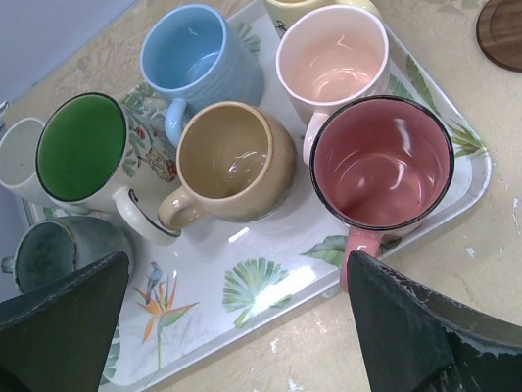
- 12 centimetres forward along the gripper axis — would that still leave it short of the dark wooden coaster at 521,23?
- Yes
- 6 centimetres forward along the gripper axis — would that still leave it short of the leaf-patterned tray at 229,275?
- Yes
- Could you tell me how far to the left or right the leaf-patterned tray is from the fingers?
- Left by 2 centimetres
- Tell me whether the dark wooden coaster at 521,23 is left or right of the end effector.
- Right
